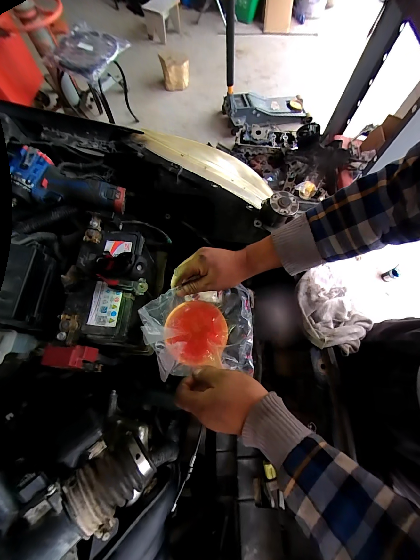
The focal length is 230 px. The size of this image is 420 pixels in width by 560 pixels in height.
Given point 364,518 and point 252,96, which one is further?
point 252,96

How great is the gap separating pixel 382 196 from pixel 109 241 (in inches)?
18.63

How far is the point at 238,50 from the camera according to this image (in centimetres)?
199.2

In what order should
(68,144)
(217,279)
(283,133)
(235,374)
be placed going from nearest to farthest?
(235,374), (217,279), (68,144), (283,133)

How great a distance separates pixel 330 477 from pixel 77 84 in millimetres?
2392

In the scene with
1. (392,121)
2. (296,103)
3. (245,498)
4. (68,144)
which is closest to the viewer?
(245,498)

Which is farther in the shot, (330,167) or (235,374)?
(330,167)

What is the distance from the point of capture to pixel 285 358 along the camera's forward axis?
515 mm

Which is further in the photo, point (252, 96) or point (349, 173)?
point (252, 96)

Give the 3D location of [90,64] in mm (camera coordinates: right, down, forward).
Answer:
(-622, -1120, 1203)

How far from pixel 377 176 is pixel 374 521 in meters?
0.357

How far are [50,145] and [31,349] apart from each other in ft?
1.471

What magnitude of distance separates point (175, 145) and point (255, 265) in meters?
0.335

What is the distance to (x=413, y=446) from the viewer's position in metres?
0.378

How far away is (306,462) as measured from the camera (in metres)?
0.223

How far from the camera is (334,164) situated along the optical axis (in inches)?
54.03

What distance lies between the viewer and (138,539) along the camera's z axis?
1.212 feet

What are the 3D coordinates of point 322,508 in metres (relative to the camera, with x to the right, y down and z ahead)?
(0.100, 0.203, 0.205)

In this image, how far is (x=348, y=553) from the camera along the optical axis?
18.4cm

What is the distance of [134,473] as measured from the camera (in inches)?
13.10

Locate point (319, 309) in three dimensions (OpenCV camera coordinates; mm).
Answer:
(208, 56, 439)

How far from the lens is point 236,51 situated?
6.642ft

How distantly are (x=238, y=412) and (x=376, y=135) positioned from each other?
5.802 ft
